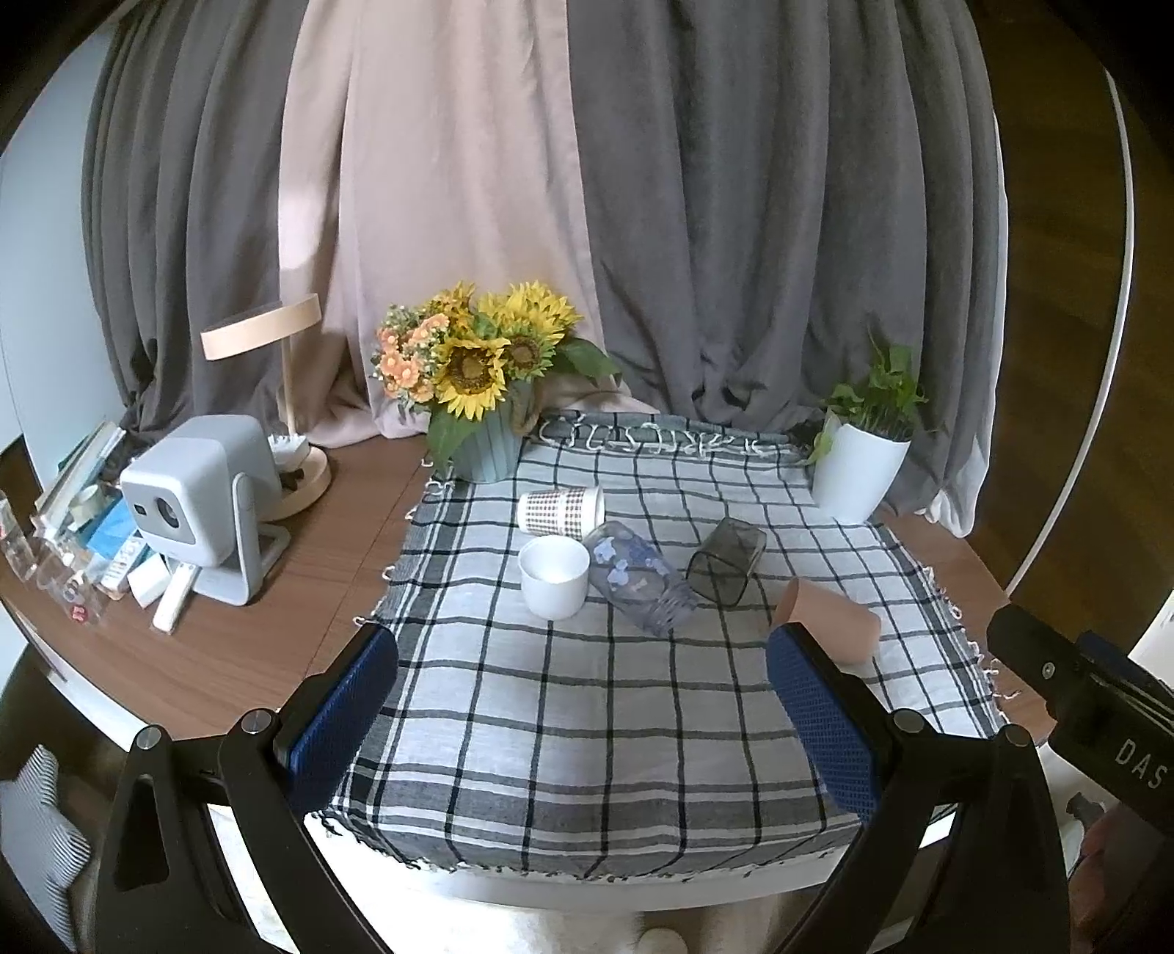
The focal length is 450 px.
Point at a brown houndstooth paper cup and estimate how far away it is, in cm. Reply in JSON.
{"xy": [569, 511], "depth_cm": 50.8}
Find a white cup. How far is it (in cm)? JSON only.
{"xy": [552, 564], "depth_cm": 43.4}
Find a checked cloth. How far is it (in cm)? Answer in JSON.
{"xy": [585, 746], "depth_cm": 33.1}
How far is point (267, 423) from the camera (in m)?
0.69
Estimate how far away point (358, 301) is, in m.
0.59
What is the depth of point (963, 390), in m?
0.50
